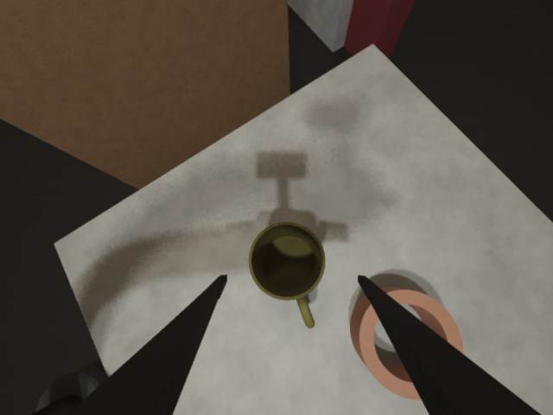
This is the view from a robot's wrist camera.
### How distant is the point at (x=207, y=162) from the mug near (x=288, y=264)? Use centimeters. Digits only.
19.6

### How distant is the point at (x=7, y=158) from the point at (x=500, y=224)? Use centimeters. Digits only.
202.6

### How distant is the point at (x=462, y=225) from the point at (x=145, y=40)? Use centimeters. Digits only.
62.1

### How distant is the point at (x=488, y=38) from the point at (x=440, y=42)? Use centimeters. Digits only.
24.3

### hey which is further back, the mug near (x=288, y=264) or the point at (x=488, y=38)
point at (x=488, y=38)

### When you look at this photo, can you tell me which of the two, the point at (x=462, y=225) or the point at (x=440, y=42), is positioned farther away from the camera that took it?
point at (x=440, y=42)

